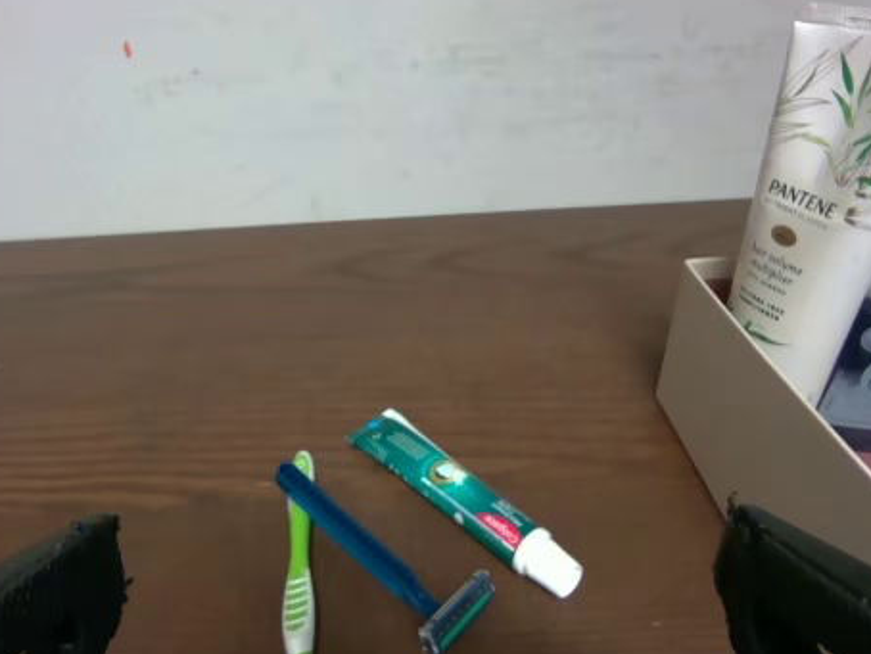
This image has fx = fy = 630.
sideways and vertical correction to aim the gripper at the green toothbrush near column 298, row 591?
[A] right: 0.045 metres, down: 0.140 metres
[B] right: 0.045 metres, up: 0.140 metres
[C] left: 0.045 metres, up: 0.140 metres
[D] left: 0.045 metres, down: 0.140 metres
-> D
What's the depth to the green toothbrush near column 298, row 591?
[A] 0.411 metres
[B] 0.256 metres
-> B
What is the separation between the fingertips and the blue razor near column 447, row 616?
[A] 0.065 metres
[B] 0.285 metres
[C] 0.106 metres
[D] 0.174 metres
-> D
How far are the pincers' tips from the toothpaste tube near column 392, row 442?
[A] 0.160 metres
[B] 0.238 metres
[C] 0.354 metres
[D] 0.527 metres
-> B
